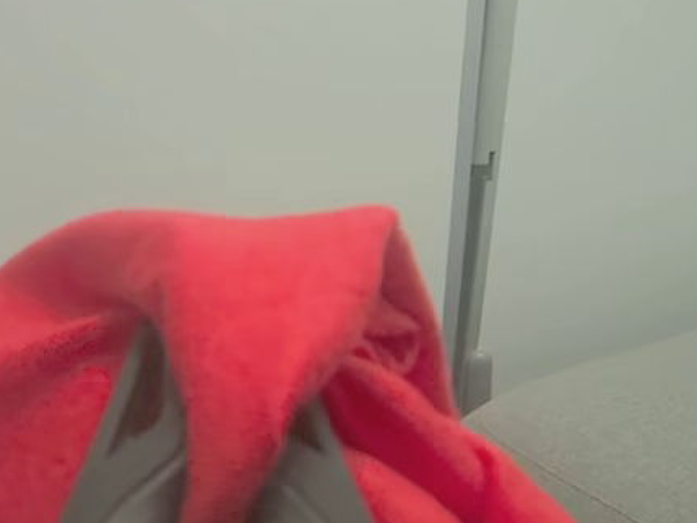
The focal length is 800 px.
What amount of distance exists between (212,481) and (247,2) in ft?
2.414

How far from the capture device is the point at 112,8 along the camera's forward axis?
0.676 meters

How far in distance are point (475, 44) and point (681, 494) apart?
0.550 metres

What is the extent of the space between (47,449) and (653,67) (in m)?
1.140

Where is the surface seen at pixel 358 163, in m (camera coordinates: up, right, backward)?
(0.107, 0.009, -0.885)

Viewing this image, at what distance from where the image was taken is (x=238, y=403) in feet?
0.252

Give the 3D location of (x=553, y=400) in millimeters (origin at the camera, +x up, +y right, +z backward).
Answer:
(-121, 174, -716)

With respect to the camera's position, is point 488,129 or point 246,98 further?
point 488,129

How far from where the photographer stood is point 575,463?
2.072 ft

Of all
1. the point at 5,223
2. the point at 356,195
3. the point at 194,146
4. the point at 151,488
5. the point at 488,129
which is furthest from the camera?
the point at 488,129

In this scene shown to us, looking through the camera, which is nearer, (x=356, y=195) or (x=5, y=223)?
(x=5, y=223)

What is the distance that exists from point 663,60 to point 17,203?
863mm

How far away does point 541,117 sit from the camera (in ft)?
3.378

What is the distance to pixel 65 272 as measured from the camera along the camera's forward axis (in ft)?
0.354

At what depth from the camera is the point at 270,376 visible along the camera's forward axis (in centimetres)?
8.0

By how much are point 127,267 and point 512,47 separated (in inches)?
36.72

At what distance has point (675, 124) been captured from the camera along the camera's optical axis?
1176 millimetres

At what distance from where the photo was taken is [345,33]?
32.63 inches

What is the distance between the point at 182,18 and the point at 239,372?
695 millimetres

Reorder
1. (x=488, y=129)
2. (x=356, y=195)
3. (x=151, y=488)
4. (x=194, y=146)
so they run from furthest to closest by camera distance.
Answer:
(x=488, y=129)
(x=356, y=195)
(x=194, y=146)
(x=151, y=488)

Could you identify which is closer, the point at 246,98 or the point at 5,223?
the point at 5,223

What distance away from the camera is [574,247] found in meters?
1.138

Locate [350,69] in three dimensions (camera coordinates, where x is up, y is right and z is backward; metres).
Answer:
(0.201, 0.000, -0.844)
